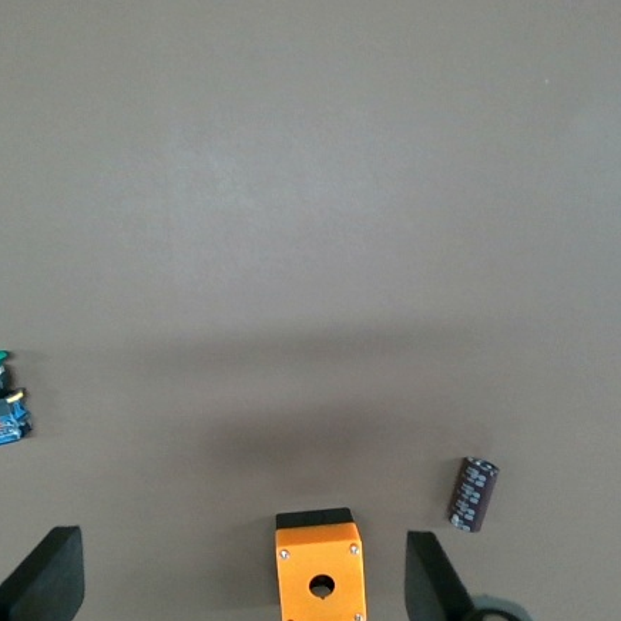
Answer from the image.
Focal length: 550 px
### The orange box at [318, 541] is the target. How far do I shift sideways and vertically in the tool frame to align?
The gripper should go 4.1 cm right and 14.1 cm down.

